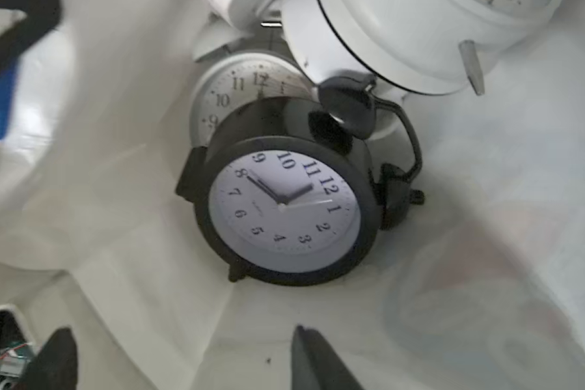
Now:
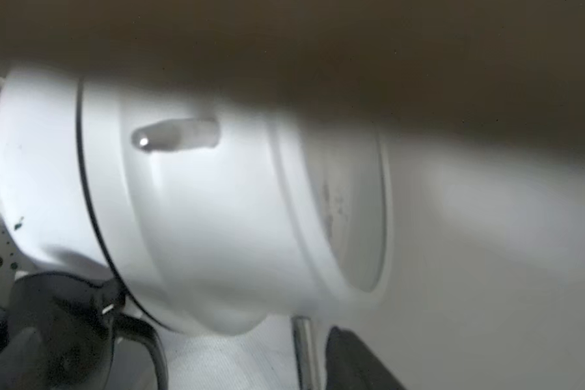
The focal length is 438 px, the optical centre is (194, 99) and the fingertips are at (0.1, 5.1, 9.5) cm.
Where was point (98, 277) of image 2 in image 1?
[359, 76]
